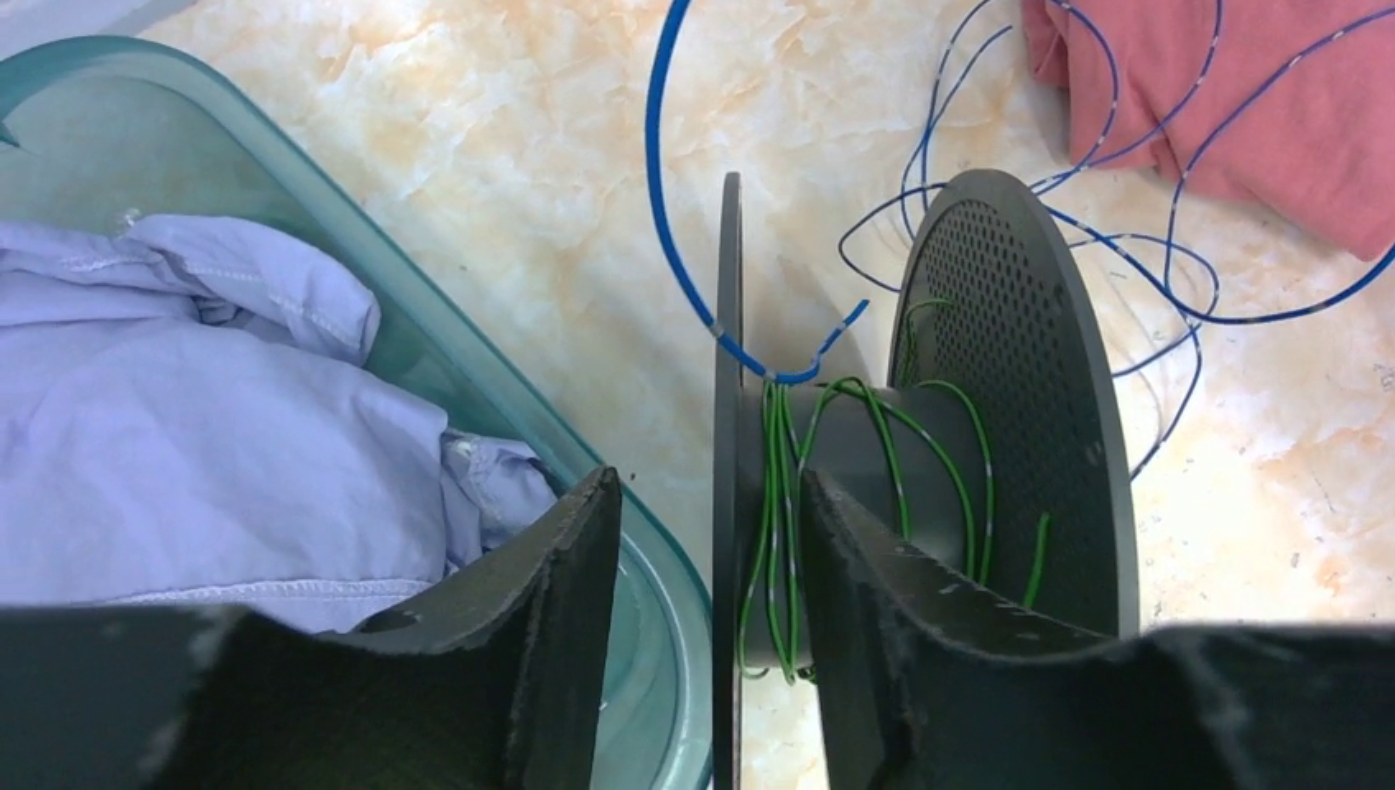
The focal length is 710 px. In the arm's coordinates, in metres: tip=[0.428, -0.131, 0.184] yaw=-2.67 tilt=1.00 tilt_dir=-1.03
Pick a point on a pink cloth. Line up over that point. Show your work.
Pink cloth: pixel (1300, 157)
Where the gripper would land: (750, 488)
Gap right in the image ≈ 0.211 m
Gap up in the image ≈ 0.125 m
Image right, in the arm's axes = (cos(yaw), sin(yaw)) = (cos(-2.67), sin(-2.67)) = (-0.891, -0.454)
Image up, in the arm's axes = (-sin(yaw), cos(yaw)) = (0.454, -0.891)
Move = gap right × image right + gap up × image up = 0.211 × (-0.891, -0.454) + 0.125 × (0.454, -0.891) = (-0.131, -0.207) m
New position = tip + move = (0.428, -0.131) + (-0.131, -0.207) = (0.297, -0.338) m
Length of the move = √((-0.131)² + (-0.207)²) = 0.245 m
Already lined up (within 0.02 m)? 0.245 ≥ 0.02, so no
